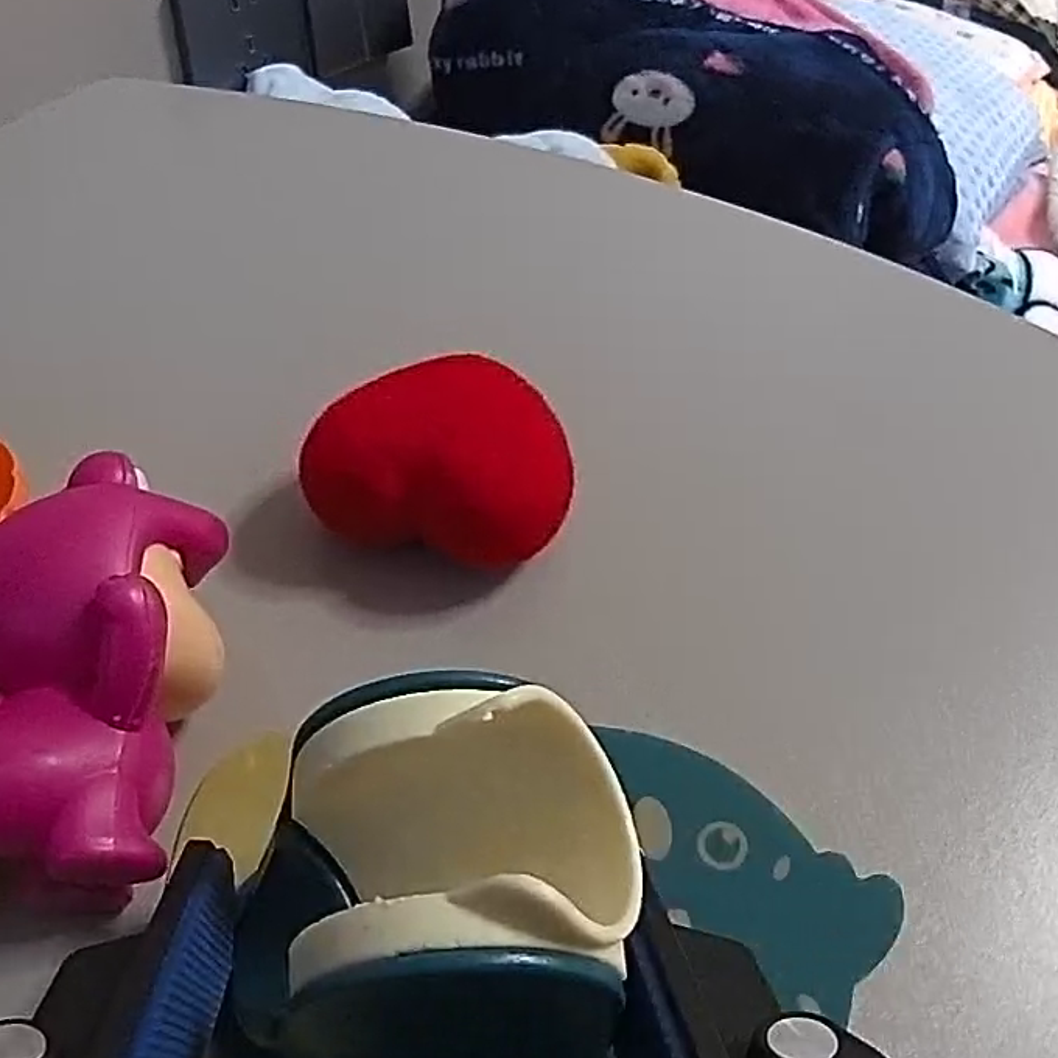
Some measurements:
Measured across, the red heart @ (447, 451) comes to 5 centimetres.
